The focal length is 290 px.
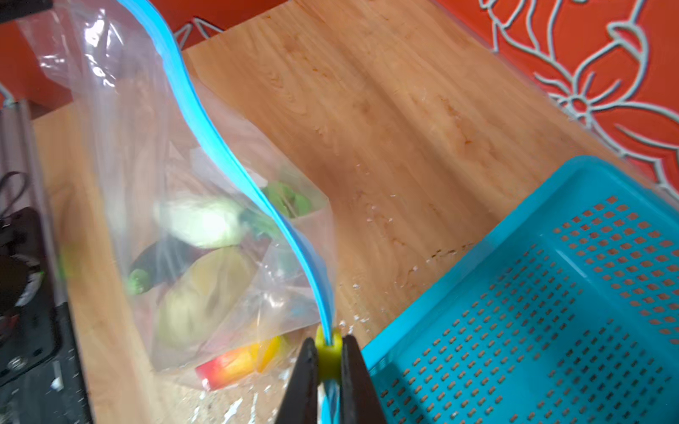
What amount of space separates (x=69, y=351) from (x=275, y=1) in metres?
0.649

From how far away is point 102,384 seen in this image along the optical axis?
0.319 m

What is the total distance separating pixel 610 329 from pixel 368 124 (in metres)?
0.368

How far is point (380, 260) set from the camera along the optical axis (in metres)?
0.364

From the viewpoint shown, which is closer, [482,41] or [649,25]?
[649,25]

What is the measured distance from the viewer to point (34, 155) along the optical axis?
1.369ft

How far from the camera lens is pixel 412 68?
471 mm

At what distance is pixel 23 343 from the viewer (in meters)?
0.329

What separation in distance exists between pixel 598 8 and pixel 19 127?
0.866 meters

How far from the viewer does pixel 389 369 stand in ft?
1.059

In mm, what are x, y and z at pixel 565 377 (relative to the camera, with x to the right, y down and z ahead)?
(236, 160, 321)

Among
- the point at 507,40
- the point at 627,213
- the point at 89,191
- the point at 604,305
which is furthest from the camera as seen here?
the point at 507,40

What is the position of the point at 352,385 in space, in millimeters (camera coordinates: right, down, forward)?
(3, 40, 75)

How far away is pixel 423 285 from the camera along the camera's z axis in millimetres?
355

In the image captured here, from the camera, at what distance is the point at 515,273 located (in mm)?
356

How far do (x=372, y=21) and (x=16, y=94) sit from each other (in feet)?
2.048

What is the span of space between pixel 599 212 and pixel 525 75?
0.281m

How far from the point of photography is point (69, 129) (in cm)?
43.3

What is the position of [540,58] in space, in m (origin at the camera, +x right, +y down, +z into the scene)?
(0.323, -0.232, 0.453)

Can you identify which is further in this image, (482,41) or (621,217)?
(482,41)

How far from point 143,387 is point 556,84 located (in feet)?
2.243

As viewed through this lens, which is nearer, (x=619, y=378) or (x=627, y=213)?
(x=627, y=213)

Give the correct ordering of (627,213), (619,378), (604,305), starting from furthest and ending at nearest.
1. (604,305)
2. (619,378)
3. (627,213)
